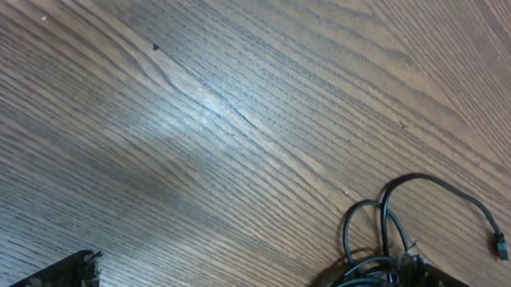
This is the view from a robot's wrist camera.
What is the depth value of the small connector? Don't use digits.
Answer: thirty-four centimetres
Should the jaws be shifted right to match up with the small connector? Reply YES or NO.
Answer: YES
